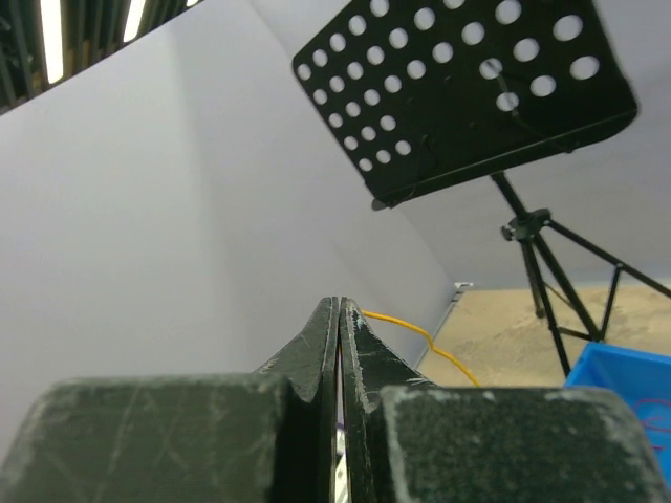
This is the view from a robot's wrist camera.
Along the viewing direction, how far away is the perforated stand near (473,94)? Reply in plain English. Close to 496 millimeters.
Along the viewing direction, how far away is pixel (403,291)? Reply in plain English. Close to 1080 millimeters.
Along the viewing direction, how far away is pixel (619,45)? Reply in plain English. Close to 574 millimeters.
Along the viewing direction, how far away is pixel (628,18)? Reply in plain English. Close to 549 millimeters.
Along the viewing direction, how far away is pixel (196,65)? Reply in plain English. Close to 830 millimeters.
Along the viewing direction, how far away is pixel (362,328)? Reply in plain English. Close to 111 millimeters.
